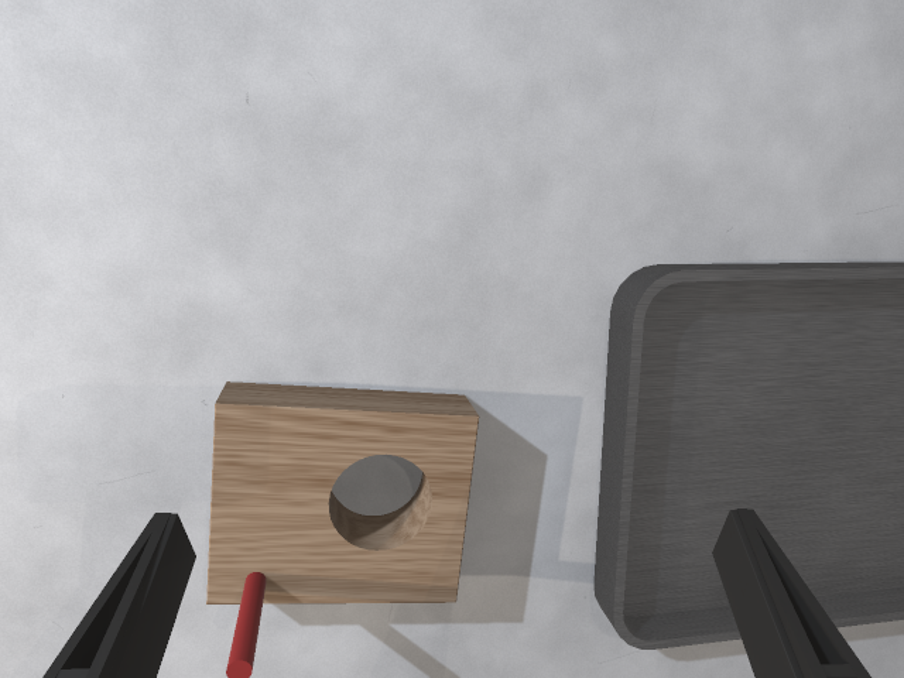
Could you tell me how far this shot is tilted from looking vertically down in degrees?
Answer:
16
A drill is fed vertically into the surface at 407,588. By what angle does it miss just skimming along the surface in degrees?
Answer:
90
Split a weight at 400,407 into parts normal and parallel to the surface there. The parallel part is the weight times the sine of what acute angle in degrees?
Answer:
88
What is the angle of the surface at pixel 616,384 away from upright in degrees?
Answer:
0
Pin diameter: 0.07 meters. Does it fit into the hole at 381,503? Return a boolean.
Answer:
false
